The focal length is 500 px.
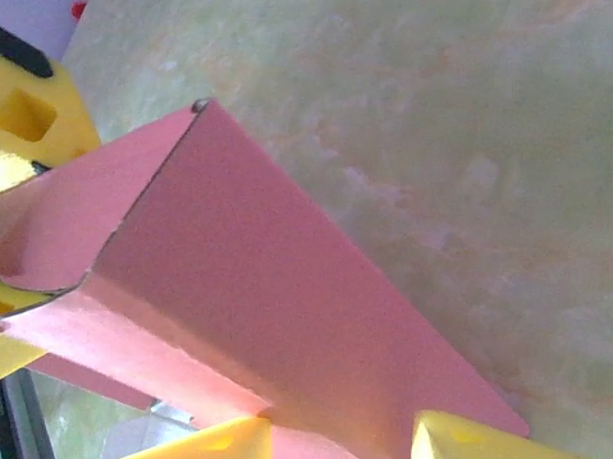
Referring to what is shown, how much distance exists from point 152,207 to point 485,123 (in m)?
0.145

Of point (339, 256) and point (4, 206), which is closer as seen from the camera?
point (339, 256)

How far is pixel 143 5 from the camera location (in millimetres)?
461

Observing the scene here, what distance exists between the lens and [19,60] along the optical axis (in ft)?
0.369

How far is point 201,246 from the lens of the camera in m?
0.068

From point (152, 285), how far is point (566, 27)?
0.166m

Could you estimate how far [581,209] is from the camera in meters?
0.146

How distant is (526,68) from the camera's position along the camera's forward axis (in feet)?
0.564

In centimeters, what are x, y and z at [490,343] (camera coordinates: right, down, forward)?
(5.8, 3.6, 15.3)

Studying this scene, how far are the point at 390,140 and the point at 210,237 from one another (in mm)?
151

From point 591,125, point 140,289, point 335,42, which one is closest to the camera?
point 140,289

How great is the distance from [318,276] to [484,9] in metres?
0.158

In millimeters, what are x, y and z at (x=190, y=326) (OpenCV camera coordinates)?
(-15, 13, 67)

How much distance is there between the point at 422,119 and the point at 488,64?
0.031 meters

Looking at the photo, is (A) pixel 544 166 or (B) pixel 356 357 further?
(A) pixel 544 166

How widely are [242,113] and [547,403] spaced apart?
0.729 feet

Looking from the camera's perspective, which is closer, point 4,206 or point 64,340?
point 64,340

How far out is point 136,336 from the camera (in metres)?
0.070

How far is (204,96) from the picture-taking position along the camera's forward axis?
1.090 ft

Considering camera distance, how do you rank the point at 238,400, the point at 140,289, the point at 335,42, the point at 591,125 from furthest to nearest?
the point at 335,42 > the point at 591,125 > the point at 238,400 > the point at 140,289

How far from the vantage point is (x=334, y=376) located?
3.41 inches

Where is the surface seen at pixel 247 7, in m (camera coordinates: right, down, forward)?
(-0.038, -0.143, 0.326)

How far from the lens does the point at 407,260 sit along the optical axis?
0.184 metres
